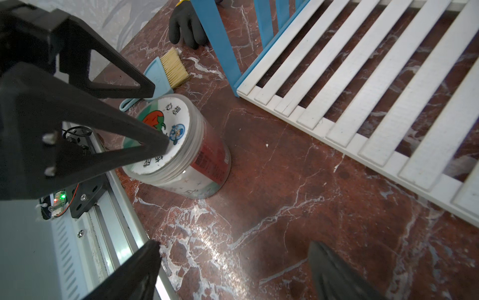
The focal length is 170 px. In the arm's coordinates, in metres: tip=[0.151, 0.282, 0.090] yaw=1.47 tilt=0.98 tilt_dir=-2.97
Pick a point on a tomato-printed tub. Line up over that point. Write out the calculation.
Tomato-printed tub: at (190, 171)
Going straight down, the gripper lands at: (266, 245)
Error right in the image ≈ -0.050 m
Error up in the image ≈ 0.054 m
Image right, in the arm's axes = (cos(yaw), sin(yaw)) = (cos(1.47), sin(1.47)) = (0.101, 0.995)
Image up, in the arm's axes = (-sin(yaw), cos(yaw)) = (-0.995, 0.101)
Move = error right × image right + error up × image up = -0.050 × (0.101, 0.995) + 0.054 × (-0.995, 0.101) = (-0.059, -0.044) m
Goal = tip + move = (0.151, 0.282) + (-0.059, -0.044) = (0.092, 0.238) m
Distance to move = √((-0.059)² + (-0.044)²) = 0.074 m
Lined up before moving (within 0.02 m)? 0.074 ≥ 0.02, so no
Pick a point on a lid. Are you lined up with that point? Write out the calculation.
Lid: at (165, 114)
Going straight down, the gripper lands at: (266, 245)
Error right in the image ≈ -0.070 m
Error up in the image ≈ 0.103 m
Image right, in the arm's axes = (cos(yaw), sin(yaw)) = (cos(1.47), sin(1.47)) = (0.101, 0.995)
Image up, in the arm's axes = (-sin(yaw), cos(yaw)) = (-0.995, 0.101)
Move = error right × image right + error up × image up = -0.070 × (0.101, 0.995) + 0.103 × (-0.995, 0.101) = (-0.110, -0.059) m
Goal = tip + move = (0.151, 0.282) + (-0.110, -0.059) = (0.041, 0.223) m
Distance to move = √((-0.110)² + (-0.059)²) = 0.125 m
Lined up (within 0.02 m)? 0.125 ≥ 0.02, so no
